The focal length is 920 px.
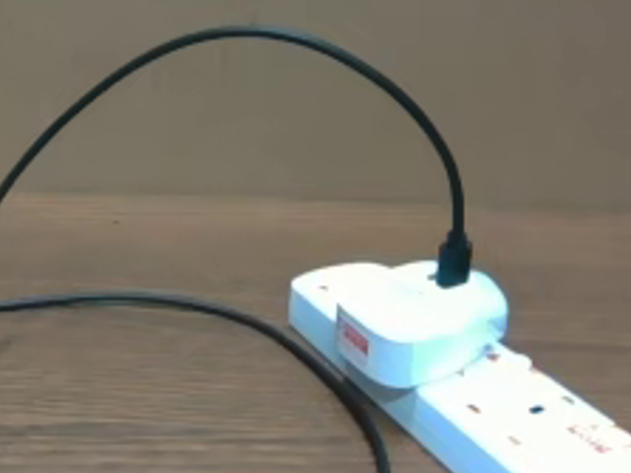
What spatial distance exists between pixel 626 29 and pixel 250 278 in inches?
11.13

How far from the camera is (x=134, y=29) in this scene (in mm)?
587

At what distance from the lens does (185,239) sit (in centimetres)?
57.2

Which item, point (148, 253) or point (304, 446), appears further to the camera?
point (148, 253)

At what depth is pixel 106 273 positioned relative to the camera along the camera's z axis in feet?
1.721

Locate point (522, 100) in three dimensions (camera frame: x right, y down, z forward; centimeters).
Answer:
(12.6, -8.7, 63.4)

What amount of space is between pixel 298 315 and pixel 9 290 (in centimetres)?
16.2

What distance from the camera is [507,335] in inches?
19.93

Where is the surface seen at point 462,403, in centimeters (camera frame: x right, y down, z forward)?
(5.7, 6.9, 40.1)

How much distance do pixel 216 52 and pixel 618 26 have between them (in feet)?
0.804

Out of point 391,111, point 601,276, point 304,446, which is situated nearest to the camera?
point 304,446

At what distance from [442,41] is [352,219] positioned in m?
0.125

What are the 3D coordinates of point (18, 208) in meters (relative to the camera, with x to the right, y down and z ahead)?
(-0.198, -0.019, 0.590)

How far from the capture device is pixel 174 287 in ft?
1.690

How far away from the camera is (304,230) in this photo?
59.9 centimetres

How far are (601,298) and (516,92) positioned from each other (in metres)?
0.151

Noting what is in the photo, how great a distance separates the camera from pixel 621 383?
0.476 meters

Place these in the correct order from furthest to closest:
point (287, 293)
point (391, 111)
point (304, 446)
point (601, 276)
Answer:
1. point (391, 111)
2. point (601, 276)
3. point (287, 293)
4. point (304, 446)

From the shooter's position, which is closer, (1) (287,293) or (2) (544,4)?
(1) (287,293)

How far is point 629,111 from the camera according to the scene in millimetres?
644

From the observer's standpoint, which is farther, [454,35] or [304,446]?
[454,35]

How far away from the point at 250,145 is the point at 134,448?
0.287 metres

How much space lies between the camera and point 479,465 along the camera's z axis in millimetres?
386
